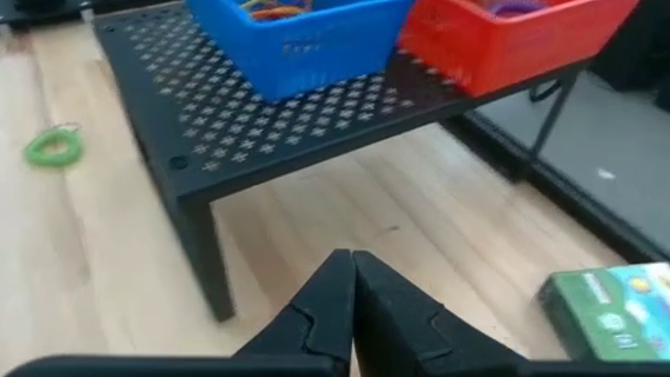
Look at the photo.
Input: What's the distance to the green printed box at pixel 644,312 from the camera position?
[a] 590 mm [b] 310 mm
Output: b
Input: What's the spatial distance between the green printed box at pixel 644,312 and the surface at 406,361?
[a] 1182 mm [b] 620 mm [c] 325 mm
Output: c
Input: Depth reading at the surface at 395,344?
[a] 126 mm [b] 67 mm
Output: b
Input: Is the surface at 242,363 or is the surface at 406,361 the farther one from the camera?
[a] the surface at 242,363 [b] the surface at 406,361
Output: b
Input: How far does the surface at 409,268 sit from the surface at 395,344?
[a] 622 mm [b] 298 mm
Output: b
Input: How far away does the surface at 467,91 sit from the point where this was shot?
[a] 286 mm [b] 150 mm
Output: a
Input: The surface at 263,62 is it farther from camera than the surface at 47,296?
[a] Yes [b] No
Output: b
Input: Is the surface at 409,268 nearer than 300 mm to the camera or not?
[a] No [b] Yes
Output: a
